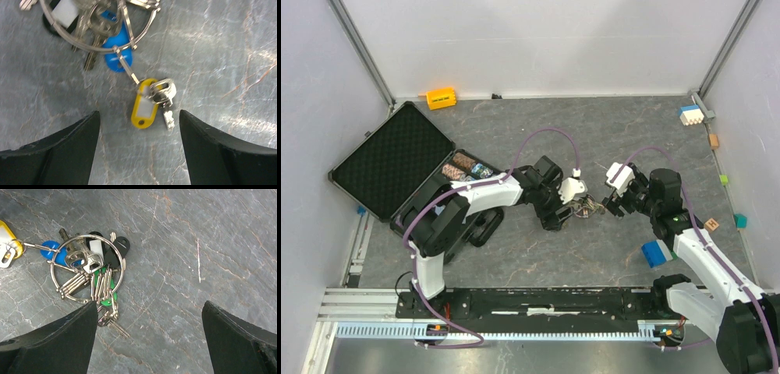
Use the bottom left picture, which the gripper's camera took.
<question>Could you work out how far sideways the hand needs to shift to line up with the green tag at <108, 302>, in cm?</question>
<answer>5.2 centimetres left, more or less.</answer>
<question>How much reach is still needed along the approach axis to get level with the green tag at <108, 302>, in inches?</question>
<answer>Approx. 2.1 inches.</answer>
